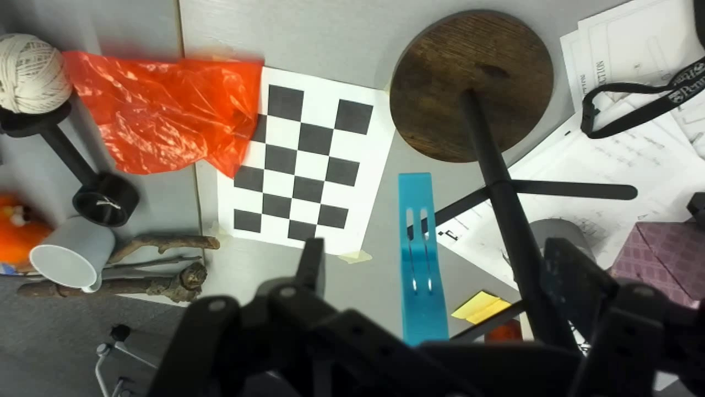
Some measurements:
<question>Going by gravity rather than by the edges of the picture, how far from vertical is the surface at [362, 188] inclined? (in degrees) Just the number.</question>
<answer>90</answer>
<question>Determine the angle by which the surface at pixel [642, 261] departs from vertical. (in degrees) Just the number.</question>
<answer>2</answer>
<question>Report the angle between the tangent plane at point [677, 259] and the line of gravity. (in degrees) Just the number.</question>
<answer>1</answer>
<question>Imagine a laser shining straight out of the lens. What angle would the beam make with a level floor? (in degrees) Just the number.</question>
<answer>50</answer>
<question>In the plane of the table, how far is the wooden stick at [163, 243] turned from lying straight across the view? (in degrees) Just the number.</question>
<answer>16</answer>
